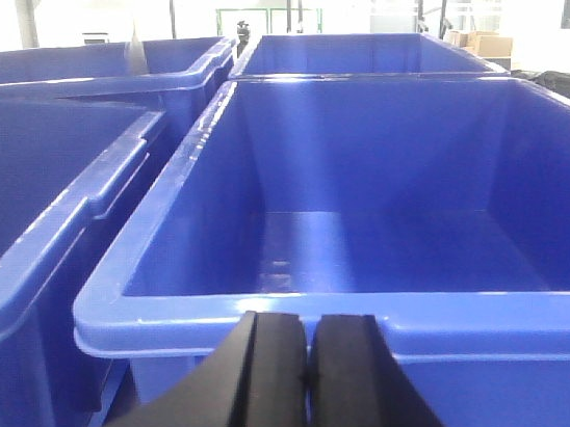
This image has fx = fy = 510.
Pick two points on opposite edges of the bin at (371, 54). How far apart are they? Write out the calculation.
Real span: about 34.2 cm
Edge pixels: (240, 57), (469, 53)
Apparent span = sqrt((469 - 240)^2 + (57 - 53)^2) = 229 px
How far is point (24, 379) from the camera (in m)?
0.24
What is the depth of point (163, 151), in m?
0.48
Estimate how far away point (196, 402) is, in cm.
7.9
